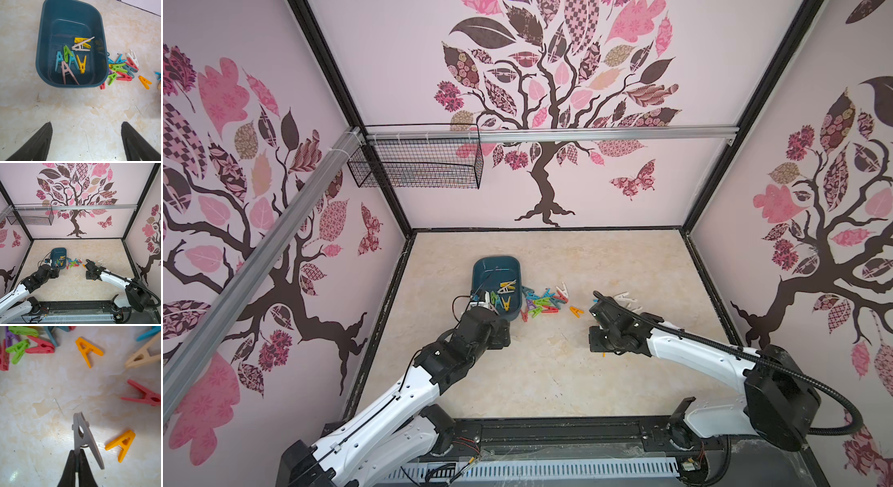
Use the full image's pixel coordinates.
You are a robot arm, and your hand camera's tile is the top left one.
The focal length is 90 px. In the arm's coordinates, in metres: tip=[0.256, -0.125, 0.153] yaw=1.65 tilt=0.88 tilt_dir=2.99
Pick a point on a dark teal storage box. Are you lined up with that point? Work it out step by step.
Dark teal storage box: pixel (39, 58)
Spot straight below the gripper: (69, 121)
Error right in the picture ≈ -0.075 m
Error up in the picture ≈ 0.112 m
Picture right, in the arm's axes = (cos(yaw), sin(yaw)) = (cos(1.65), sin(1.65)) = (-0.079, 0.997)
Picture up, in the arm's axes = (-sin(yaw), cos(yaw)) = (-0.997, -0.079)
Move = error right * picture right + error up * picture up = -0.075 * (-0.079, 0.997) + 0.112 * (-0.997, -0.079) = (-0.106, -0.084) m
Goal = tip + move = (0.256, -0.125) + (-0.106, -0.084) = (0.150, -0.209) m
Length of the move = sqrt((-0.106)^2 + (-0.084)^2) = 0.135 m
Lined up (within 0.02 m)? 0.135 >= 0.02, so no
